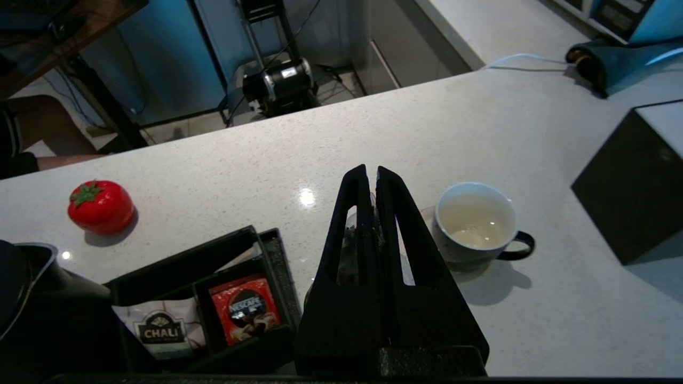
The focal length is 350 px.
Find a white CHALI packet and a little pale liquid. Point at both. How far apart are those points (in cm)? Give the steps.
White CHALI packet: pixel (160, 330), depth ≈ 37.7 cm
Little pale liquid: pixel (471, 222), depth ≈ 40.8 cm
Gap in the image plane ≈ 36.7 cm
Depth gap = 40.8 − 37.7 = 3.1 cm
Total distance = √(gap in the image plane² + depth gap²) = √(36.7² + 3.1²) = 36.8 cm
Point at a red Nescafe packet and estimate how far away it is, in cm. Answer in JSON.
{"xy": [247, 309], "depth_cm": 40.4}
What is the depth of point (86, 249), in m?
0.509
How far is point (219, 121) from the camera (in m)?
1.921
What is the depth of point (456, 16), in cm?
77.4
